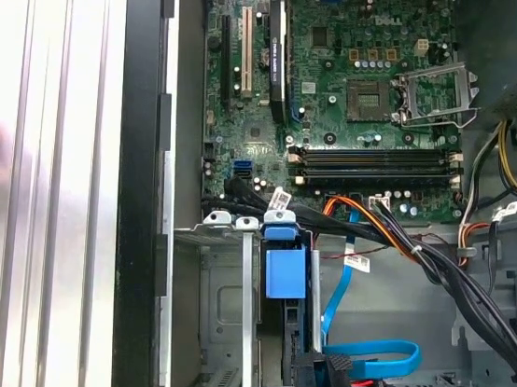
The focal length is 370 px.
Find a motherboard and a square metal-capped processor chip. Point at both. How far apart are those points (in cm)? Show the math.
Motherboard: at (305, 107), depth ≈ 36.3 cm
Square metal-capped processor chip: at (368, 97), depth ≈ 36.3 cm
Gap in the image plane ≈ 6.2 cm
Depth gap = 36.3 - 36.3 = 0.0 cm
Total distance = √(gap in the image plane² + depth gap²) = √(6.2² + 0.0²) = 6.2 cm
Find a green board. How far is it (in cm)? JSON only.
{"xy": [332, 36], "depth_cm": 37.1}
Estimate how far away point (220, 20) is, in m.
0.373
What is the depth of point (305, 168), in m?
0.347
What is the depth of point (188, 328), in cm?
31.1
